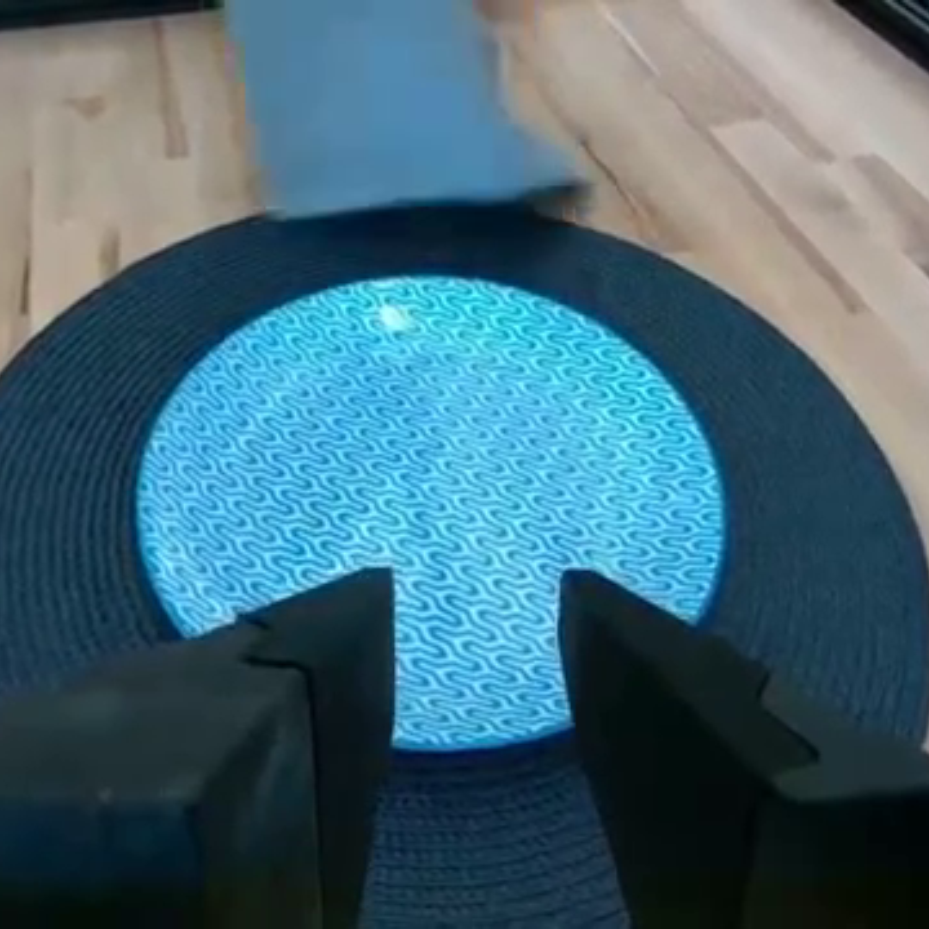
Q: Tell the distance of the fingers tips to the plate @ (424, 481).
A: 20.9 cm.
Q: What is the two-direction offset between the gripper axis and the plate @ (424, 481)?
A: 0.3 cm left, 6.2 cm down.
